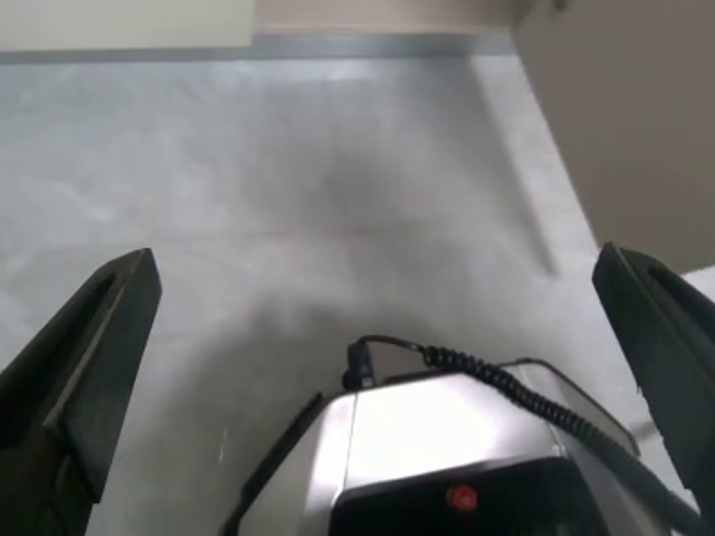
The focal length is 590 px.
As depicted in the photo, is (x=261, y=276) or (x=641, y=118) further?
(x=261, y=276)

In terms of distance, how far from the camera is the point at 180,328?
78.6 centimetres

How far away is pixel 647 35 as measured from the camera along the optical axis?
618 millimetres

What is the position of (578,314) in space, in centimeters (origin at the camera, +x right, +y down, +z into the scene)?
(34.8, 7.4, 94.1)

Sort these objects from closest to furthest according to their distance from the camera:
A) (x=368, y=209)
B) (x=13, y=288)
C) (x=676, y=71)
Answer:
(x=676, y=71)
(x=13, y=288)
(x=368, y=209)

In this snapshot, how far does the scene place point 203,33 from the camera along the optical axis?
0.727 meters

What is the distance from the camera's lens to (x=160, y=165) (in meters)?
0.824

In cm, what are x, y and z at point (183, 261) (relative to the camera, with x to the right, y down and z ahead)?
(-24.2, -0.9, 80.6)

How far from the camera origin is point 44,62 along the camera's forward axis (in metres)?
0.812

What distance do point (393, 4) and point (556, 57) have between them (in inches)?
8.68

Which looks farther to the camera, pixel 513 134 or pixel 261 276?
pixel 513 134

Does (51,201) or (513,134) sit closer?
(51,201)

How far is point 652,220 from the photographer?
0.667 metres

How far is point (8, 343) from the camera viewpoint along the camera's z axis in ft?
2.384

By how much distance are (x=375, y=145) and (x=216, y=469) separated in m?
0.526

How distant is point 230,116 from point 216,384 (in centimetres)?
38.8

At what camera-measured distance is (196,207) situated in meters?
0.826

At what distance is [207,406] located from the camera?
30.54 inches

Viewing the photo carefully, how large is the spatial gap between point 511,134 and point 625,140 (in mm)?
313

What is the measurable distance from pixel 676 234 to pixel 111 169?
27.95 inches

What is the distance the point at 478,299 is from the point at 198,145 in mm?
475

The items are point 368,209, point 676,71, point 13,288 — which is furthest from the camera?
point 368,209

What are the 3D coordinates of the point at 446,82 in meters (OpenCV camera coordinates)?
(0.141, -0.299, 0.966)
